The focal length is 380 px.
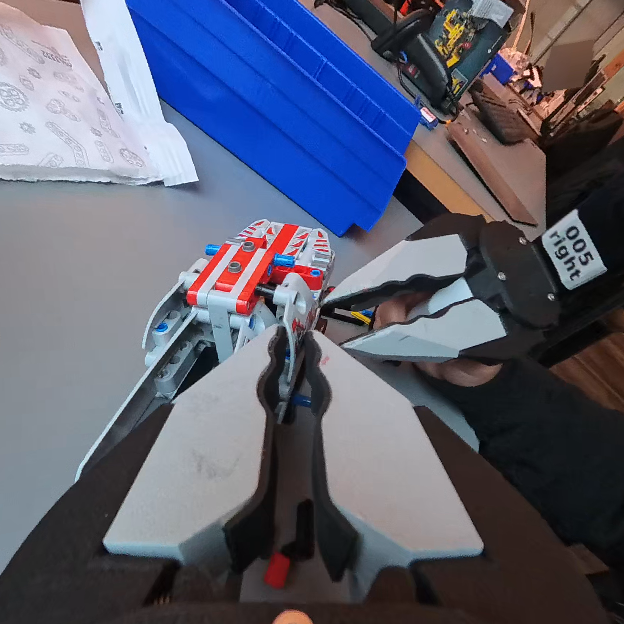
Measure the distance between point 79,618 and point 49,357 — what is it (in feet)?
0.559

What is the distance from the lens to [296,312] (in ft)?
0.482

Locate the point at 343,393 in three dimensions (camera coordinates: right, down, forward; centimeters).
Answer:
(0.8, 2.2, 9.7)

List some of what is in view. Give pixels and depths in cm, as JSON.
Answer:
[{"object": "blue bin", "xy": [260, 84], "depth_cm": 36.9}]

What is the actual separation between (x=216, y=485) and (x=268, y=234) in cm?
15.6

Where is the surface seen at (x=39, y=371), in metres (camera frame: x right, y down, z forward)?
(-0.133, 0.031, 0.179)

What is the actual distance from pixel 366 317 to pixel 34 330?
0.794 ft

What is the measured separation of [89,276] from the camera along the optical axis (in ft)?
0.754

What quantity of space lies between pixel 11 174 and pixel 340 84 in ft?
1.360

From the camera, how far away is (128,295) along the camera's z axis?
0.235m

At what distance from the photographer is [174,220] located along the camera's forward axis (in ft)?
0.999

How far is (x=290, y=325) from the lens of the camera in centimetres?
14.0

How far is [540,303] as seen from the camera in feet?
0.791

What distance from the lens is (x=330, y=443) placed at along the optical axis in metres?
0.081

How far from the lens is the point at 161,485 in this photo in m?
0.069
